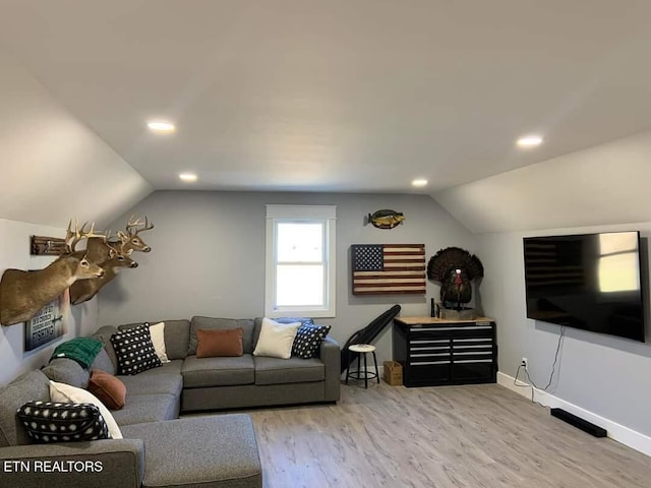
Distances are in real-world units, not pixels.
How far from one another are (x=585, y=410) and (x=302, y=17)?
440cm

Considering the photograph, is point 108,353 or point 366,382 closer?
point 108,353

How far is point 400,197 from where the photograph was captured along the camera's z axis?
5926mm

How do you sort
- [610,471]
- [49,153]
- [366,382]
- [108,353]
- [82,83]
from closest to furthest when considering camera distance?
[82,83] < [49,153] < [610,471] < [108,353] < [366,382]

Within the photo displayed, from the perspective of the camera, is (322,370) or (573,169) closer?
(573,169)

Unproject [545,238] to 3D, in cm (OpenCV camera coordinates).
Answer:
(229, -6, 449)

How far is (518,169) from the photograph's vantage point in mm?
4066

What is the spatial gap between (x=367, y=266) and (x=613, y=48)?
13.6 ft

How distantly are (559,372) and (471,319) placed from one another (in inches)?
50.8

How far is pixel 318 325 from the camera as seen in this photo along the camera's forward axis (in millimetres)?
5285

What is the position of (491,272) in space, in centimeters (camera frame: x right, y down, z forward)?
(219, 38, 570)

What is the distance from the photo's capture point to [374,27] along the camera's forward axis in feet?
5.17

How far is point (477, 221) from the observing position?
565 centimetres

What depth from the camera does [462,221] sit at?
19.7 feet

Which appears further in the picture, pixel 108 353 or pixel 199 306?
pixel 199 306

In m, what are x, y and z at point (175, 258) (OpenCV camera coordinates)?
(-1.87, 0.18, 5.38)

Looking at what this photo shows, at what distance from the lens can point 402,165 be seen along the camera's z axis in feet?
13.1

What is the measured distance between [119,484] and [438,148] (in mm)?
3004

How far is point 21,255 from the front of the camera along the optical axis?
3.22 m

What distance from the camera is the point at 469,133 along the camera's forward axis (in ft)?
9.70

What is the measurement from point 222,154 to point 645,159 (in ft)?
10.2

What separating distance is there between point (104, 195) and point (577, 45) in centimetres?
388

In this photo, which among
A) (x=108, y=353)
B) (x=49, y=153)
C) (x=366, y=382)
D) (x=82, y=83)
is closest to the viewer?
(x=82, y=83)
